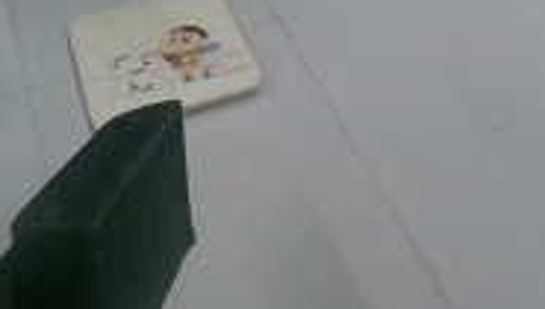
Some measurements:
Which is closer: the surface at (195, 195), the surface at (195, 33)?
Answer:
The surface at (195, 195)
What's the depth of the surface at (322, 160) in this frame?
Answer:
204 mm
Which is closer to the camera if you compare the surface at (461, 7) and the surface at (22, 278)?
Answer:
The surface at (22, 278)
